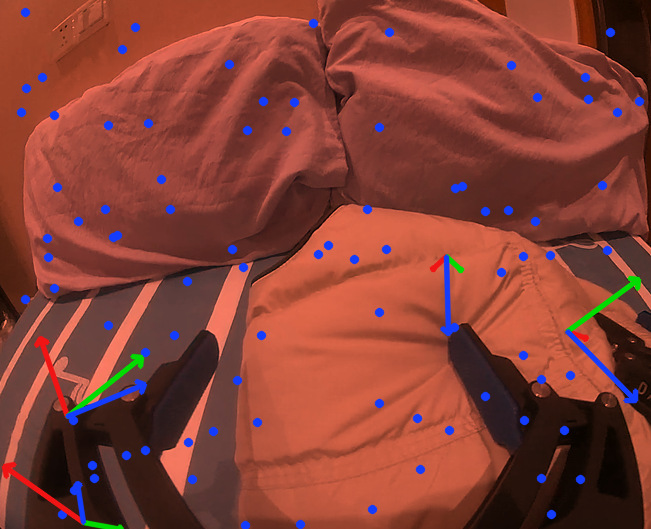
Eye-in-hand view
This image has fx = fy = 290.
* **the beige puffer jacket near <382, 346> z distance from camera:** 11 cm
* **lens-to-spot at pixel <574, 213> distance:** 27 cm
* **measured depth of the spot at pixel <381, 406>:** 10 cm
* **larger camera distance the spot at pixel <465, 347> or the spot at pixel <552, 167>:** the spot at pixel <552, 167>
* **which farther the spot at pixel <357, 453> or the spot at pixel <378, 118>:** the spot at pixel <378, 118>
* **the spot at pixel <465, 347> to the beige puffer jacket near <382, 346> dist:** 3 cm
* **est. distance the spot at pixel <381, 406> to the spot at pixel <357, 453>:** 2 cm
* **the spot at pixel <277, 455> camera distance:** 9 cm
